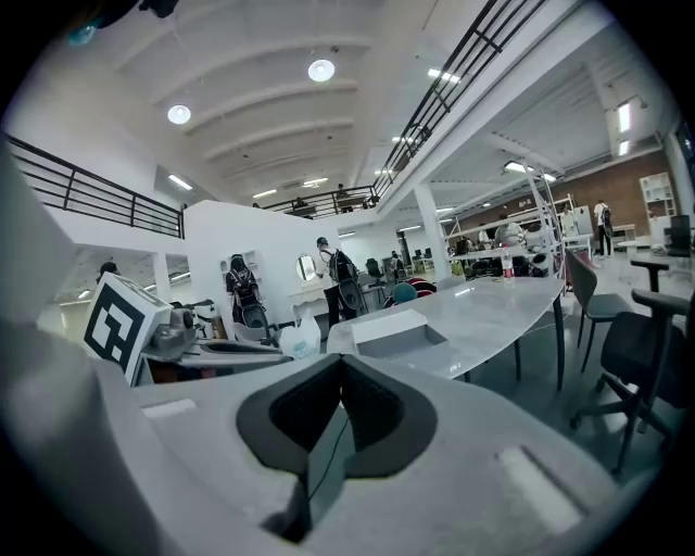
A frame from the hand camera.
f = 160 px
<question>Work out how far the surface at (x=455, y=191) is from the surface at (x=265, y=301). No need to be exact.</question>
<answer>Roughly 6.1 m.</answer>
<question>Estimate how far the surface at (x=381, y=249) lies from the surface at (x=466, y=159) in the physical scene. No need to be exact.</question>
<answer>4.1 m or so.</answer>
<question>What's the depth of the surface at (x=381, y=249) in this frame? No need to be exact.</question>
<answer>Roughly 6.2 m from the viewpoint.</answer>
<question>Which one's further back, the surface at (x=218, y=203) or the surface at (x=301, y=131)?</question>
<answer>Farther: the surface at (x=301, y=131)</answer>
